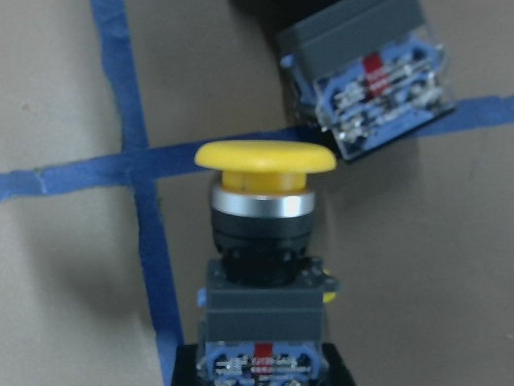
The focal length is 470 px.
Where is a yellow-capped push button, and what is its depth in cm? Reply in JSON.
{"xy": [254, 166], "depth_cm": 11.8}
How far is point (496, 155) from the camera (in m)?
0.158
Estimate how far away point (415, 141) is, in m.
0.155
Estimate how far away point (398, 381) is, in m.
0.174
